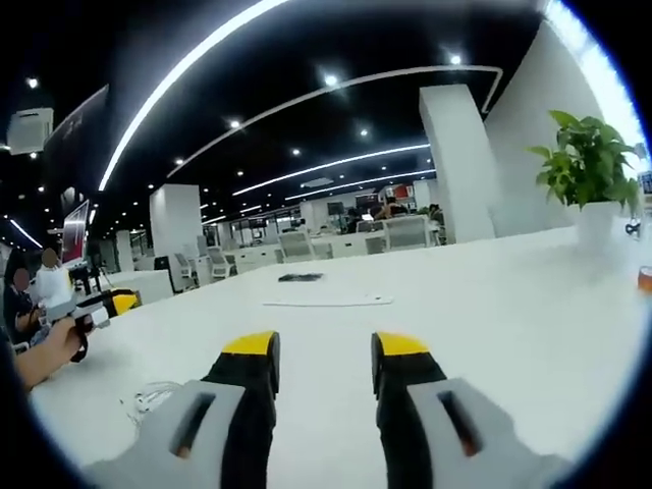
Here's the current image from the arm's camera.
What is the distance between the camera and the point at (500, 193)? 1.75 m
Who's farther from the camera here, the flat white sheet at (328, 301) or the point at (306, 383)? The flat white sheet at (328, 301)
Could you estimate how far the desk at (489, 306) is from the camera? 0.25 m
5 m — is the point at (211, 103) closer than that to the camera? Yes
Measure how far the point at (306, 383) and the point at (250, 195) are from each other. 5.21 m
Distance from the desk at (489, 306) to the flat white sheet at (328, 301)? 0.31 m
